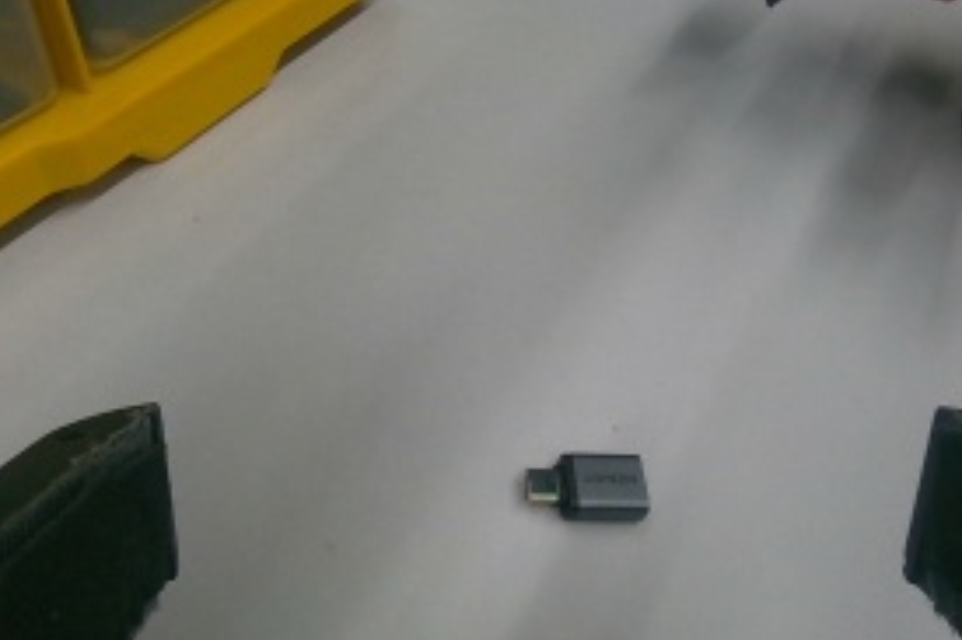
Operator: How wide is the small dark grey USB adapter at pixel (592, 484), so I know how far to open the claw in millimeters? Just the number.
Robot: 14
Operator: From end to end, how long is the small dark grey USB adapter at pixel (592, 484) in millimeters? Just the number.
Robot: 27
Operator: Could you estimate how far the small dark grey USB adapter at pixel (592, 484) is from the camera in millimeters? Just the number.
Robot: 169
